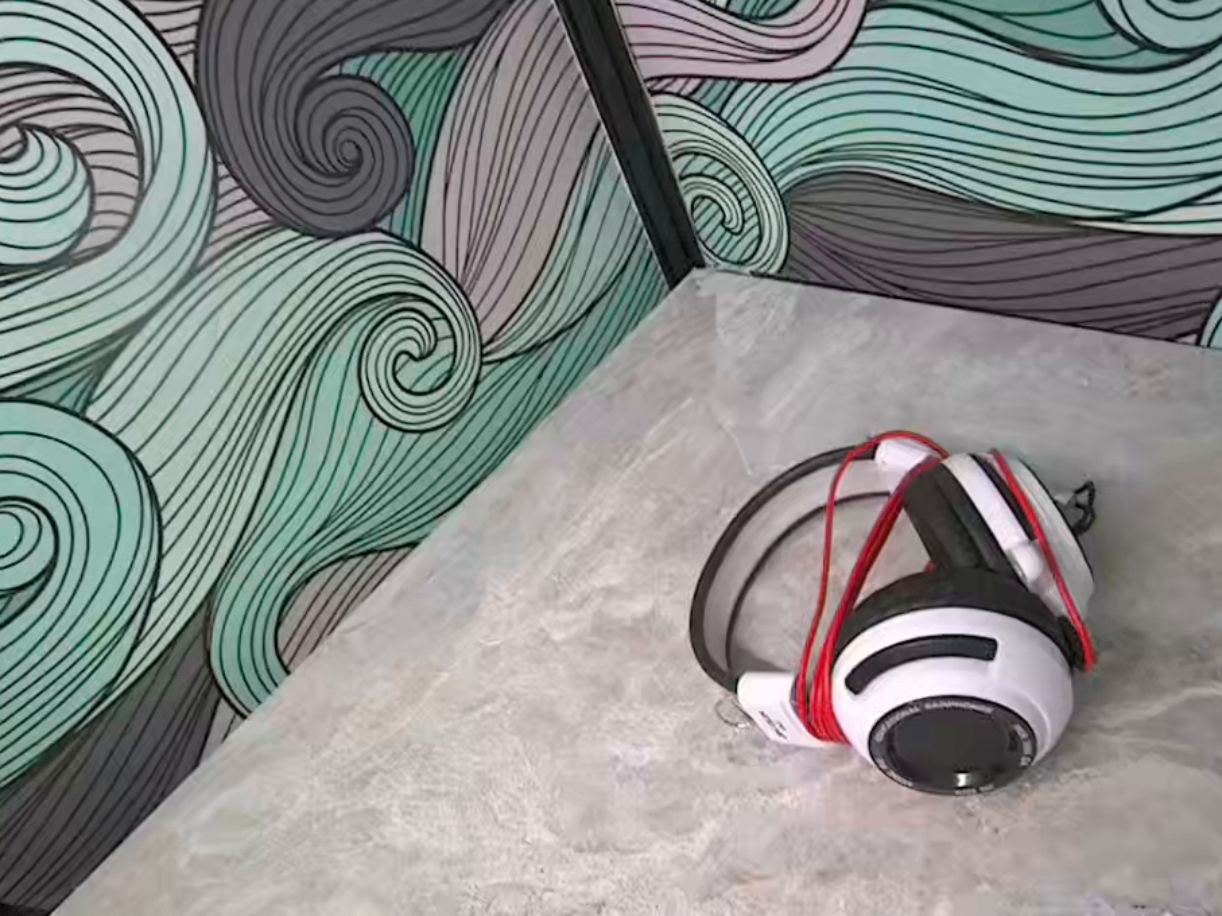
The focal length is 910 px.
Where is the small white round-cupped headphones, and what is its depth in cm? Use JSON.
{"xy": [935, 674], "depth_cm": 36.0}
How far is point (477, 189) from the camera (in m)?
0.720
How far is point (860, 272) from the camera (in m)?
0.718
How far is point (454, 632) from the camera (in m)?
0.634
